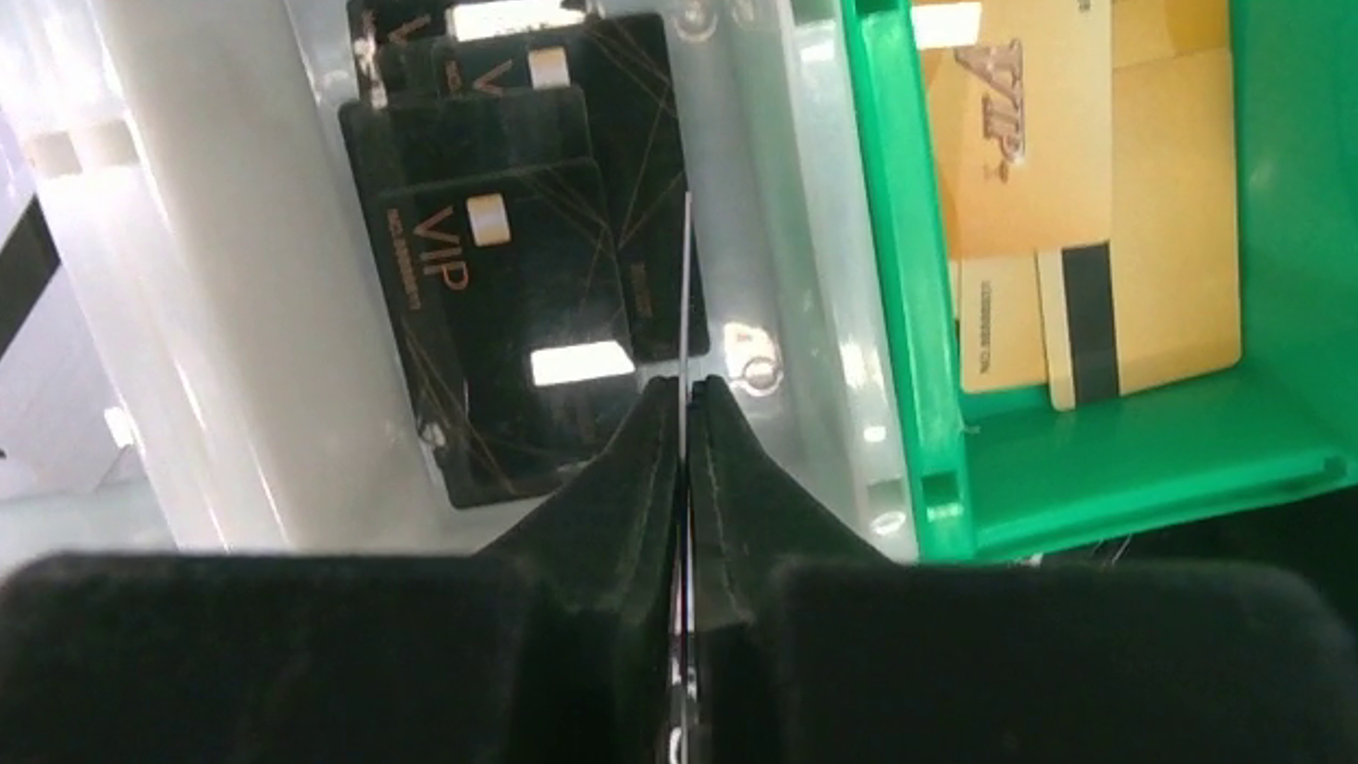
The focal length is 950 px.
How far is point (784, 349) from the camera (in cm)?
23.1
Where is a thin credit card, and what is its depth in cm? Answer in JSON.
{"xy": [608, 55], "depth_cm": 21.6}
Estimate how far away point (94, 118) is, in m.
0.146
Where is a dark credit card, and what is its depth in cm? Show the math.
Position in the image: (499, 268)
Opposite edges: (402, 354), (623, 316)
Apparent size = sqrt((623 - 402)^2 + (354 - 316)^2) = 224 px
True size: about 5.5 cm
Distance = focal length * true size / apparent size = 950 * 5.5 / 224 = 23.3 cm
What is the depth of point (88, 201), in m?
0.149
